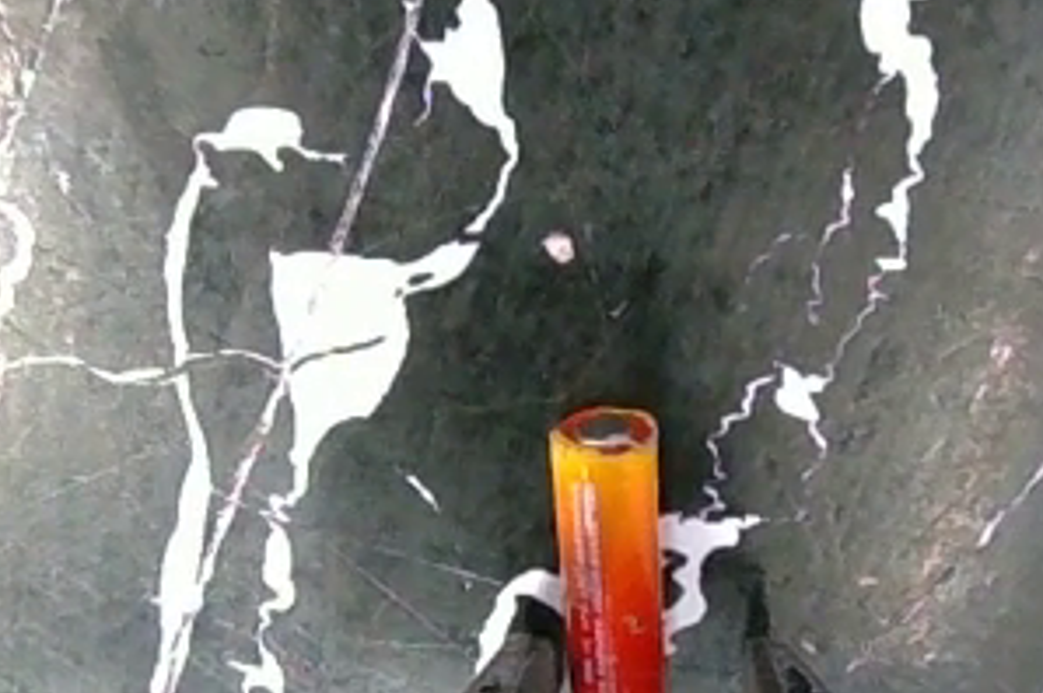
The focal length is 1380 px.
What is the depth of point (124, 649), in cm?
14.7
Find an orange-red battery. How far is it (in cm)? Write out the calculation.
Position in the image: (610, 596)
Edge pixels: (562, 608), (667, 601)
Apparent size = √((667 - 562)² + (608 - 601)²) = 105 px
Real size ≈ 1.1 cm
Distance from the camera = focal length · real size / apparent size = 1380 · 1.1 / 105 = 14.5 cm
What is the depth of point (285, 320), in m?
0.131
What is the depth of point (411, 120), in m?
0.123
